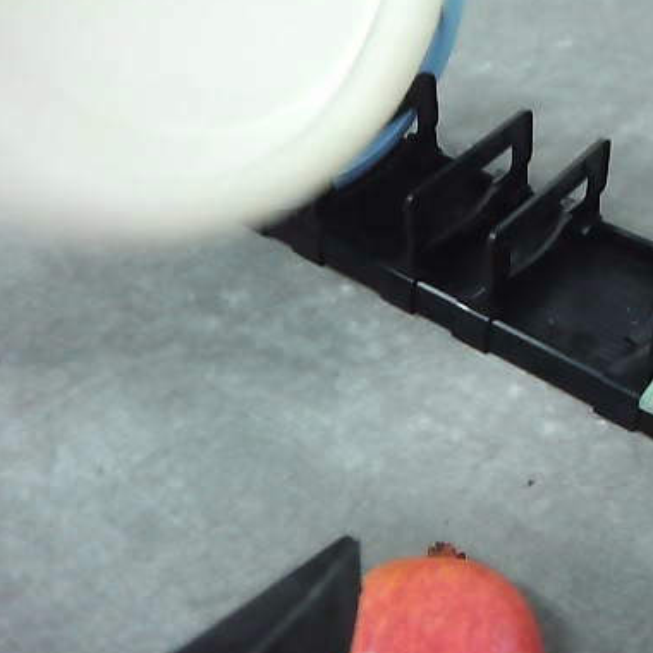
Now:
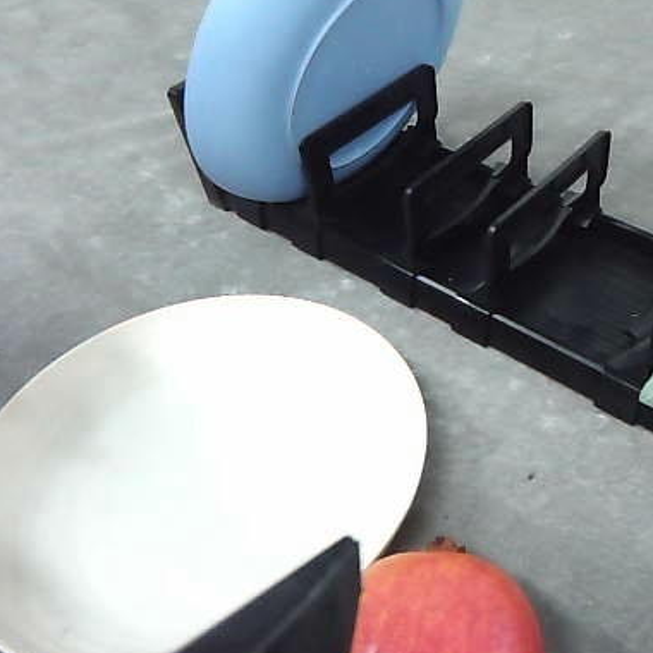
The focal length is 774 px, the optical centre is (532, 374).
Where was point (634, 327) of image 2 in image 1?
[634, 334]
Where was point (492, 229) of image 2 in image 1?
[492, 236]
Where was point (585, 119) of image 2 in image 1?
[585, 127]
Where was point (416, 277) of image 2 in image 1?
[416, 283]
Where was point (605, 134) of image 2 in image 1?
[605, 142]
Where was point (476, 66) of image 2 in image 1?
[477, 73]
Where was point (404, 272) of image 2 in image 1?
[404, 278]
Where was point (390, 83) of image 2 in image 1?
hidden
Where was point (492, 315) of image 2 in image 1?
[492, 321]
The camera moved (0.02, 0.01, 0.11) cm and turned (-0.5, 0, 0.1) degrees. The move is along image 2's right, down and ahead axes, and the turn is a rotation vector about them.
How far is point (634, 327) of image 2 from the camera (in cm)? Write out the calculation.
Match in image 1: (634, 334)
Lens distortion: small
With the camera's turn undone = (634, 334) rotated by (0.5, 0, -0.1) degrees = (634, 327)
Parallax in x = 634 − 634 = 0 px, too small to triangulate
Depth by eye ≈ 41.0 cm
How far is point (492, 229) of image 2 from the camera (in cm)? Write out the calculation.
Match in image 1: (492, 236)
Lens distortion: small
With the camera's turn undone = (492, 236) rotated by (0.5, 0, -0.1) degrees = (492, 229)
Parallax in x = 492 − 492 = 0 px, too small to triangulate
Depth by eye ≈ 36.3 cm
